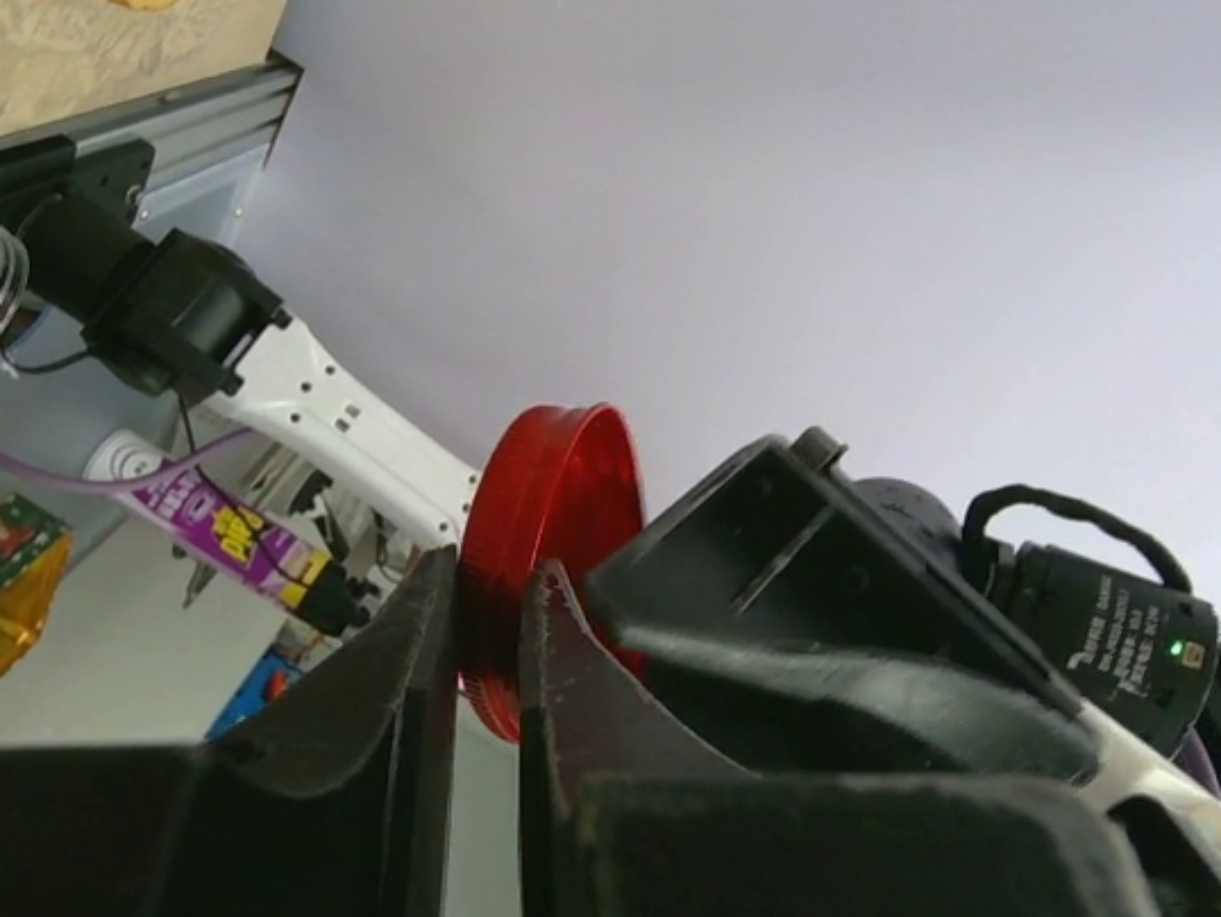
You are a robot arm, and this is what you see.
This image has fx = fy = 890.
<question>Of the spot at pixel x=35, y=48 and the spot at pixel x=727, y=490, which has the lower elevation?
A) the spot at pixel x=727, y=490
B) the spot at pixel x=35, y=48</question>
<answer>B</answer>
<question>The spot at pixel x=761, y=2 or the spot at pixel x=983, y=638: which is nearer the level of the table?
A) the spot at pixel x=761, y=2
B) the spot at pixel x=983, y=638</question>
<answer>A</answer>
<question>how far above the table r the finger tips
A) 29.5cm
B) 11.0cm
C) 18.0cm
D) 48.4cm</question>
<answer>A</answer>
